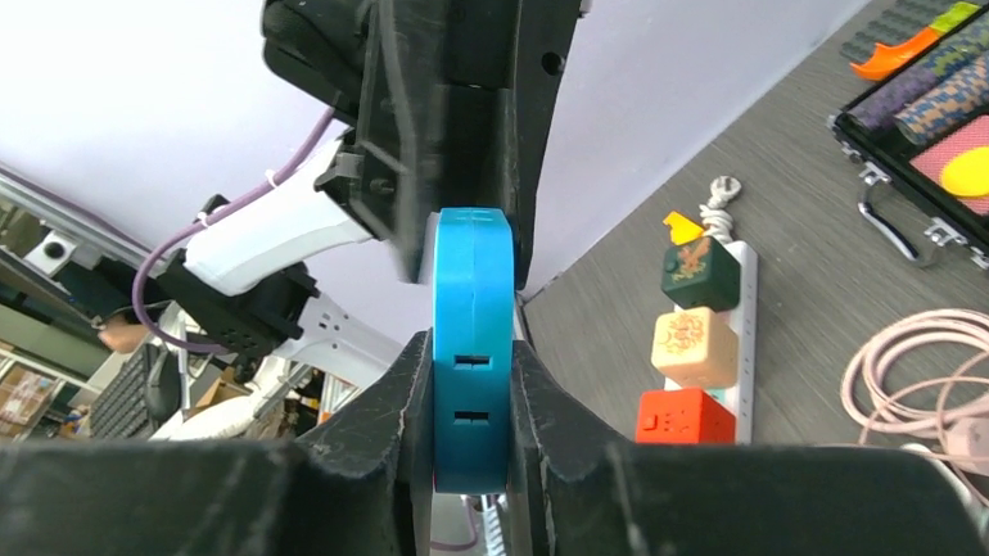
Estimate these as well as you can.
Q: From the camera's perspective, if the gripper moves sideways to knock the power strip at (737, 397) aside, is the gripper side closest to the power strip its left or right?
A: right
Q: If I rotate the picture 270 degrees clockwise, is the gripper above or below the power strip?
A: below
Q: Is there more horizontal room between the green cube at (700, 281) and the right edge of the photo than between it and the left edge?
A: no
